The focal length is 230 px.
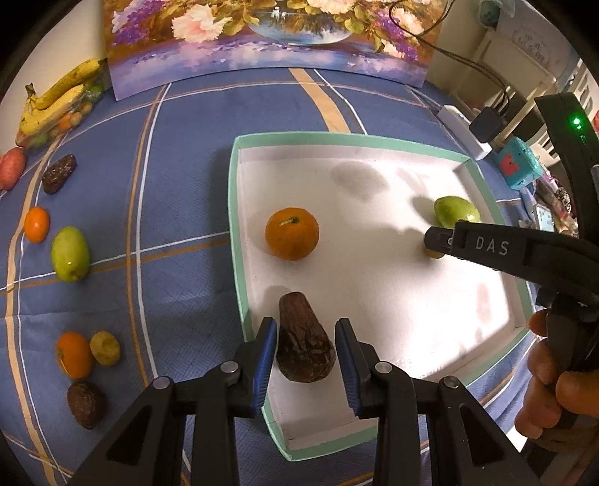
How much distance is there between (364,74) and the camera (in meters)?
0.307

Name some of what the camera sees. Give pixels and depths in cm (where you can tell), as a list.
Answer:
- green mango (456, 211): 17.2 cm
- dark brown avocado (304, 350): 10.6 cm
- flower painting (270, 37)
- red fruit (11, 168)
- small yellow fruit (106, 348)
- date-like fruit (58, 174)

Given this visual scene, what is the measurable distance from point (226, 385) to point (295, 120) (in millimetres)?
243

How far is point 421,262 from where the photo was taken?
180 mm

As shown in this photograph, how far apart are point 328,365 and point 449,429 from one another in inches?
2.92

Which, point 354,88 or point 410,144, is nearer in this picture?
point 410,144

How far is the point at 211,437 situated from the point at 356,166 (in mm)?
225

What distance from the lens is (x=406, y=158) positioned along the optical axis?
0.217m

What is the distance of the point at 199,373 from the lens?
0.414 feet

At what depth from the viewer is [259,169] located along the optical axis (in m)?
0.183

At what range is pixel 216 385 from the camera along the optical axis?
0.213 feet

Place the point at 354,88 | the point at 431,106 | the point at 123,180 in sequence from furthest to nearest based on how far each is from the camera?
1. the point at 431,106
2. the point at 354,88
3. the point at 123,180

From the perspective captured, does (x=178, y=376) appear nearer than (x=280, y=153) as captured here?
Yes

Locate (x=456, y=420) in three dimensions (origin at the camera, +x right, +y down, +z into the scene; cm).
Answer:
(4.6, 4.7, 4.5)

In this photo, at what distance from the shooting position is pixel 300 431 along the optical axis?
12.2cm

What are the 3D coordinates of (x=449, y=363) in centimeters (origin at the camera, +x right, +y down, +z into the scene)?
(12.6, 8.7, 15.4)

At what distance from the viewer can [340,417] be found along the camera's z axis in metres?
0.129

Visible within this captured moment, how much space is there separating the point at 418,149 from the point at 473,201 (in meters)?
0.106
